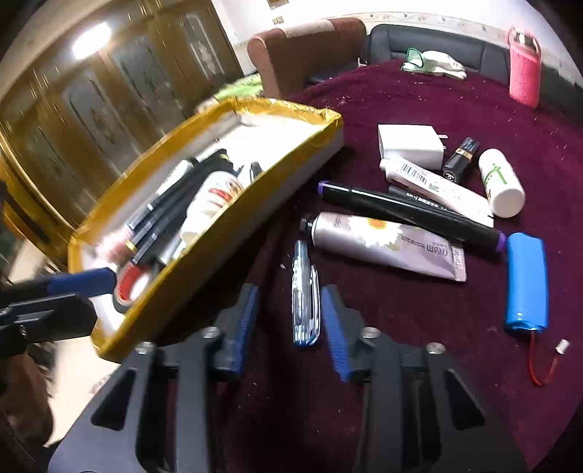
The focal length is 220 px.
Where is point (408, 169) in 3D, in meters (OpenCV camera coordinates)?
(0.094, -0.053, 0.152)

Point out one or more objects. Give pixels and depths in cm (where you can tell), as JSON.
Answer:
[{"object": "clear pen", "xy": [305, 295]}, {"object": "maroon cloth", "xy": [400, 327], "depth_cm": 10.7}]

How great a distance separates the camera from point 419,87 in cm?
28.7

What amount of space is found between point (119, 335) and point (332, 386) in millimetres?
134

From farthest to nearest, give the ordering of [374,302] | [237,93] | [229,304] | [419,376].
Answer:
[237,93] → [229,304] → [374,302] → [419,376]

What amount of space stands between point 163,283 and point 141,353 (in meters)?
0.07

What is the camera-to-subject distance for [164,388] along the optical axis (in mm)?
60

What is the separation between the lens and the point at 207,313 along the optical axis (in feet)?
0.46

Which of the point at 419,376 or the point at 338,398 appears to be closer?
the point at 419,376

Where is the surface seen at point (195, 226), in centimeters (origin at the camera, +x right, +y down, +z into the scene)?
(-6.6, -0.8, 14.9)

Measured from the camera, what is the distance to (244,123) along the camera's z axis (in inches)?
11.40

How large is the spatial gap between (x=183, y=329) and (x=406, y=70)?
0.60 metres

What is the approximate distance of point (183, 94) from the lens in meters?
2.28

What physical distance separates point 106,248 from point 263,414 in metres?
0.19

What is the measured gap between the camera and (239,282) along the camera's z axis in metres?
0.15

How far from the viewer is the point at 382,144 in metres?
0.17

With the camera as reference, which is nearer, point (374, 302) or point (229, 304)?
point (374, 302)

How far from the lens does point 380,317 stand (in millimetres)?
115
